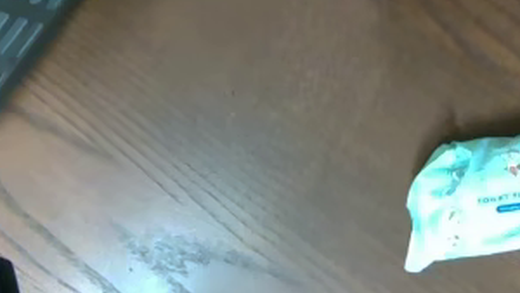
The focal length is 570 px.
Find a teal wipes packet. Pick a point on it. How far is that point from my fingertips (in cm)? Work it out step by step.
Where the fingertips would meet: at (277, 292), depth ~ 9.5 cm
Teal wipes packet: at (508, 193), depth ~ 33.7 cm
Forward = object depth - fingertip depth = 33.7 - 9.5 = 24.2 cm
Right of the fingertips ~ 13.7 cm
Down from the fingertips ~ 2.7 cm
Straight-line distance = sqrt(forward**2 + right**2 + down**2) = sqrt(24.2**2 + 13.7**2 + 2.7**2) = 27.9 cm
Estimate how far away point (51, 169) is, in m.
0.377
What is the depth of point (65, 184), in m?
0.376
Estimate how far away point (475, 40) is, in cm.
36.7
